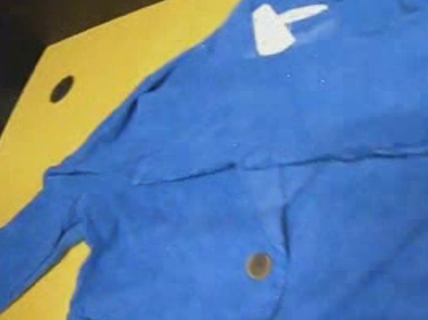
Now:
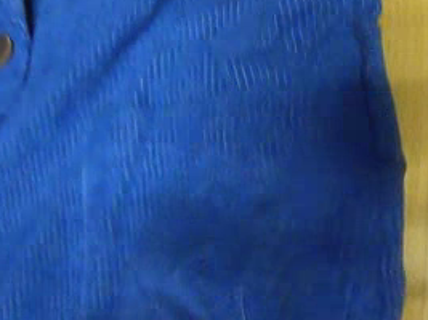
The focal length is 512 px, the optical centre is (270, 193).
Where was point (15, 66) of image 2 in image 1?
[274, 280]
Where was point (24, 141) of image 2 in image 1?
out of view
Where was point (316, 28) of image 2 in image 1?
out of view
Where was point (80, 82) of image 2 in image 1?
[336, 304]
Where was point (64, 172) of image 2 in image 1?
out of view
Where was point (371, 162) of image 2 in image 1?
out of view
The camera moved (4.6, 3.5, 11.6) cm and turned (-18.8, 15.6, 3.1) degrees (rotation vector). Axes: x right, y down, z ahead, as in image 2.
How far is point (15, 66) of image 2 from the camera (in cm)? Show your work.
Match in image 1: (274, 280)
Lens distortion: too large to triangulate
Estimated depth ~ 25.6 cm
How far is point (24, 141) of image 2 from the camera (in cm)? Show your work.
Match in image 1: out of view, so can't triangulate
Estimated depth ~ 24.1 cm
